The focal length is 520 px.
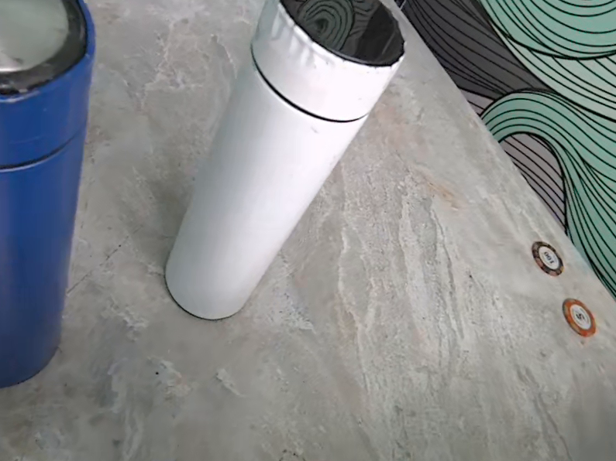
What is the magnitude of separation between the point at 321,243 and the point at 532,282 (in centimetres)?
25.2

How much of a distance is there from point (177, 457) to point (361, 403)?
143 mm

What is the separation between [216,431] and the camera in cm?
33.8

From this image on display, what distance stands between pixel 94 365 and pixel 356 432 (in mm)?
188

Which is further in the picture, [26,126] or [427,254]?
[427,254]

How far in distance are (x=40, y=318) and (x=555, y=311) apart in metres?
0.494

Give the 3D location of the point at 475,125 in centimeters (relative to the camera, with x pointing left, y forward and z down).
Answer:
(-21.0, 66.5, -12.3)

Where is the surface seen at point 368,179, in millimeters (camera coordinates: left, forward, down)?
(-61, 533, -48)

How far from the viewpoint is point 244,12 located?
0.585 m

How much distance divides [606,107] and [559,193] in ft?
0.377

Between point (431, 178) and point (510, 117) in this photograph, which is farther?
point (510, 117)

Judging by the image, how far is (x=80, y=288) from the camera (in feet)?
1.144

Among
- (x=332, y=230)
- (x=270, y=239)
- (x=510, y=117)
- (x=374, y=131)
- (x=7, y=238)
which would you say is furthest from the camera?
(x=510, y=117)

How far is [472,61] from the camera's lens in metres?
0.741

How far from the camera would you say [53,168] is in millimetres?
175

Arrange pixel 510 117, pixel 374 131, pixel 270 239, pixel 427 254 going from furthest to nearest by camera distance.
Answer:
1. pixel 510 117
2. pixel 374 131
3. pixel 427 254
4. pixel 270 239

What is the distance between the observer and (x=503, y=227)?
0.589 metres

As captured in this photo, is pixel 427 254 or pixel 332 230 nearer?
pixel 332 230

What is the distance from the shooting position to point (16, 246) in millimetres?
195

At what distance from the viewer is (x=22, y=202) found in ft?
0.578

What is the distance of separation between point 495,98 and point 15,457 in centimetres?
67.6

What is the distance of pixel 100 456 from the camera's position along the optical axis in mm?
303

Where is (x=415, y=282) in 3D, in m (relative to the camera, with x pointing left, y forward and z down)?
(-0.099, 0.487, 0.046)
